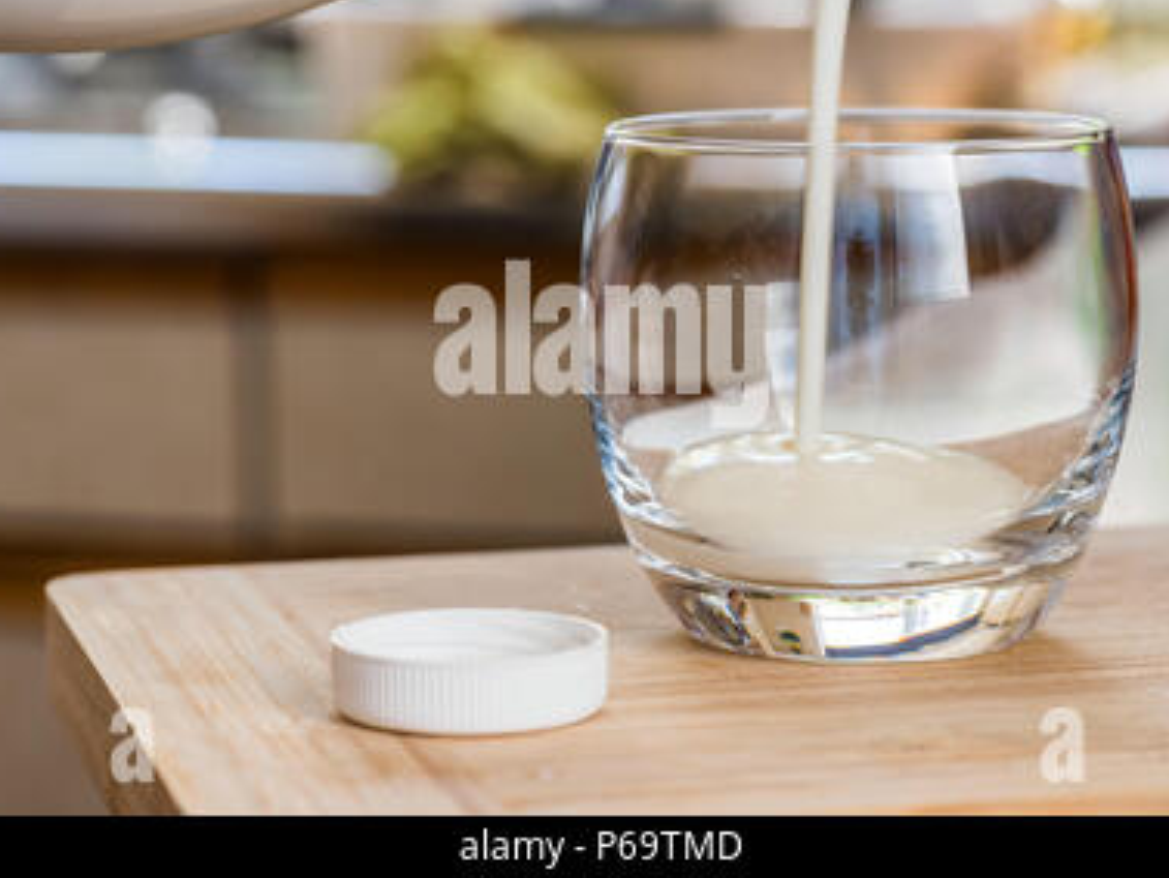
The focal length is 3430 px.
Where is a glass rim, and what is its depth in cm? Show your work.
Pixel: (730, 144)
Edge pixels: (606, 131), (1108, 131)
Size in pixels = 1108 - 606 = 502 px
Actual size ≈ 8.3 cm
Depth = focal length * actual size / size in pixels = 3430 * 8.3 / 502 = 56.7 cm
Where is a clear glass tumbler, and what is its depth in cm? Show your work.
Pixel: (900, 383)
Edge pixels: (702, 637), (1018, 116)
Size in pixels = sqrt((1018 - 702)^2 + (637 - 116)^2) = 609 px
Actual size ≈ 9.6 cm
Depth = focal length * actual size / size in pixels = 3430 * 9.6 / 609 = 54.1 cm
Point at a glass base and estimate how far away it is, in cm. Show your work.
Pixel: (860, 615)
Edge pixels: (662, 597), (1046, 612)
Size in pixels = sqrt((1046 - 662)^2 + (612 - 597)^2) = 384 px
Actual size ≈ 6.1 cm
Depth = focal length * actual size / size in pixels = 3430 * 6.1 / 384 = 54.5 cm
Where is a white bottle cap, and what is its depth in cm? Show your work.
Pixel: (469, 671)
Edge pixels: (333, 671), (606, 668)
Size in pixels = sqrt((606 - 333)^2 + (671 - 668)^2) = 273 px
Actual size ≈ 4.0 cm
Depth = focal length * actual size / size in pixels = 3430 * 4.0 / 273 = 50.3 cm
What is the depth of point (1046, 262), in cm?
54.0
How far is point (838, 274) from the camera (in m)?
0.534
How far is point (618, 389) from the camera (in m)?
0.549
